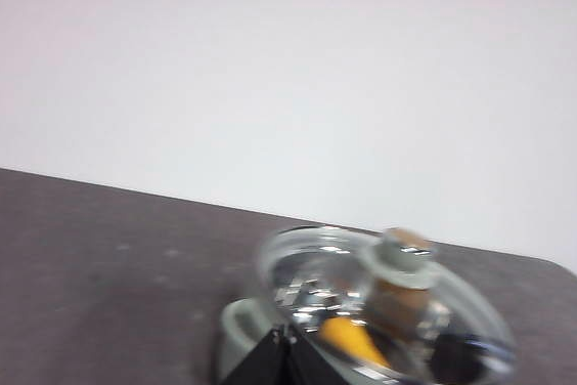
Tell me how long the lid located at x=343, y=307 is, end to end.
23.2 centimeters
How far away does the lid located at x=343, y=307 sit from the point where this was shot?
50.5 centimeters
